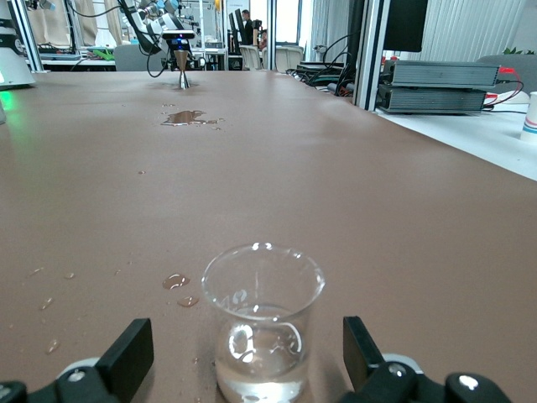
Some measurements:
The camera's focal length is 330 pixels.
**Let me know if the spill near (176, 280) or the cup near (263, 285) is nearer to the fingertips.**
Relative to the fingertips, the closer of the spill near (176, 280) and the cup near (263, 285) is the cup.

